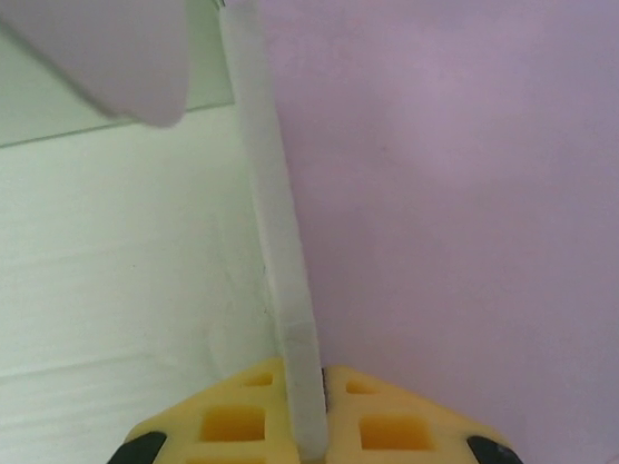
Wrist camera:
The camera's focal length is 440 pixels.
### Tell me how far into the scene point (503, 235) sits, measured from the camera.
10.4 centimetres

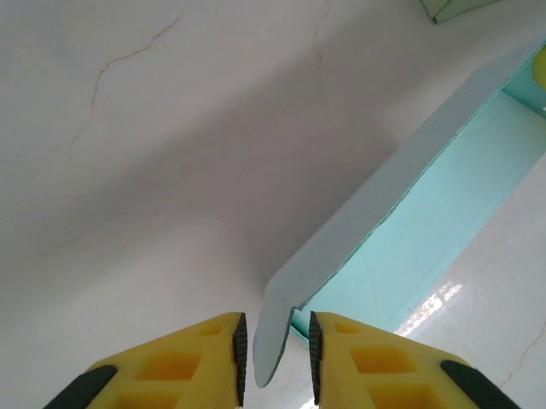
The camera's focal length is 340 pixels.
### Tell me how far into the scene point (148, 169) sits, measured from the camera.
22.1 centimetres

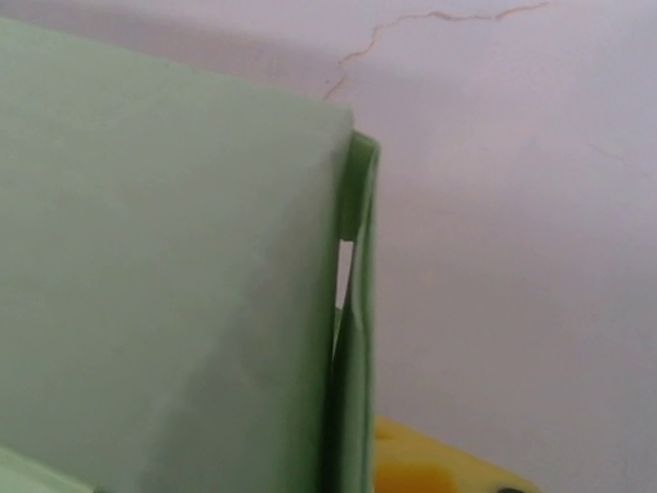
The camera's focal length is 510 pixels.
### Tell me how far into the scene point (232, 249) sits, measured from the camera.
14.9 centimetres

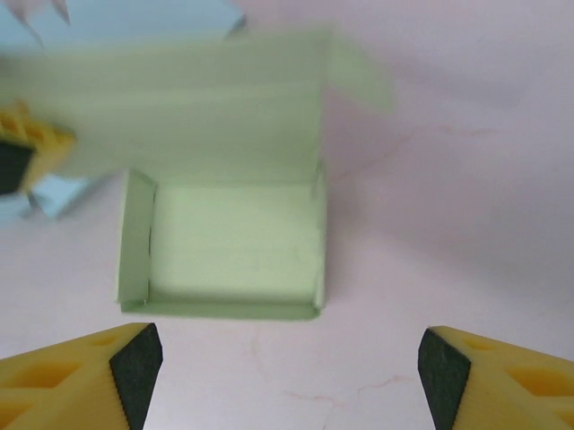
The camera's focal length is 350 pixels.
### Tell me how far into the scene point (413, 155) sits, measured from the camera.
30.5 centimetres

